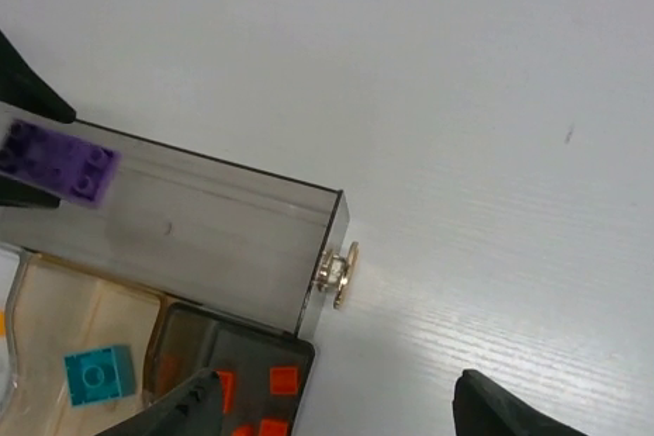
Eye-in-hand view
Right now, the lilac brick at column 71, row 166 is 201 millimeters from the gripper tips.
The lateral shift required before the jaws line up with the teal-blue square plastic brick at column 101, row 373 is 140 millimeters to the left.
